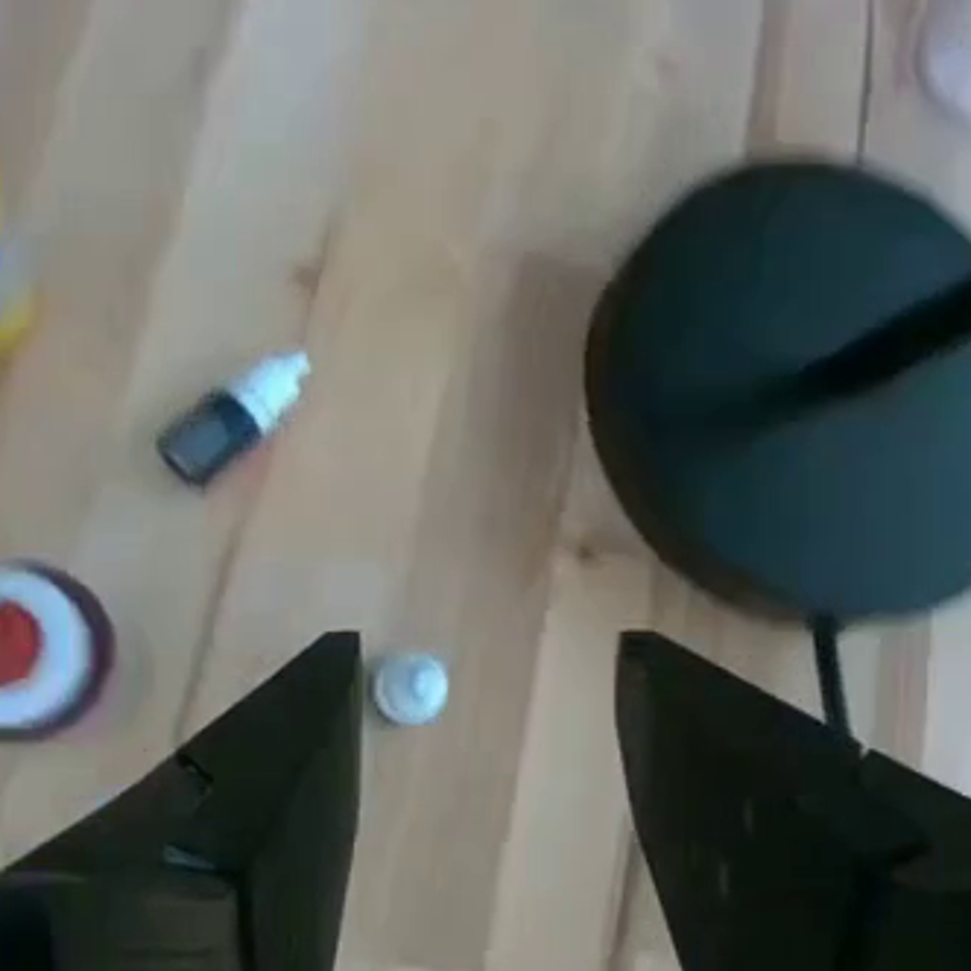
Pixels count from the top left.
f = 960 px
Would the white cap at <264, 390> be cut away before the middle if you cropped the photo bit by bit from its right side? no
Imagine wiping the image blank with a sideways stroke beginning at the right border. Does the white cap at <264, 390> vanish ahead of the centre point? no
